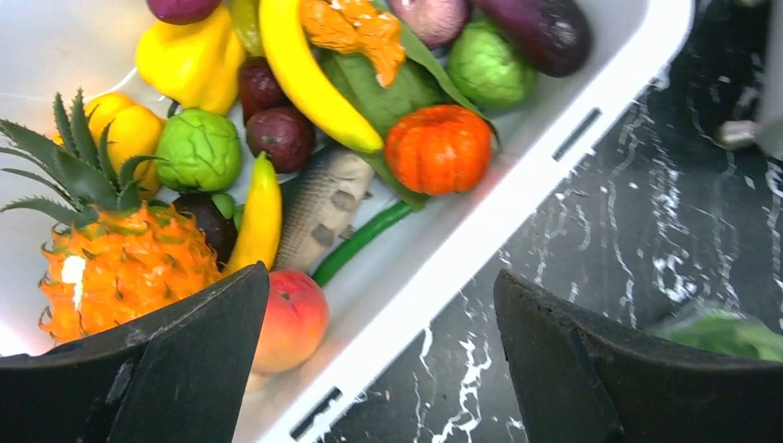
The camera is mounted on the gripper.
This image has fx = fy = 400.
Query: Along the gripper's axis, how far is the pumpkin at 439,138 ahead of the jaws? I need it in inches.
Result: about 5.3 inches
Query: Is the yellow banana at 317,97 on the left or right of the gripper as seen in the photo?
Result: left
Query: Give the lateral move that would center the gripper on the pumpkin at 439,138. I need it in inches.
Result: right 1.5 inches
Query: How far in front of the end effector tip, along its axis, is the yellow banana at 317,97? I need it in inches.
Result: about 6.8 inches
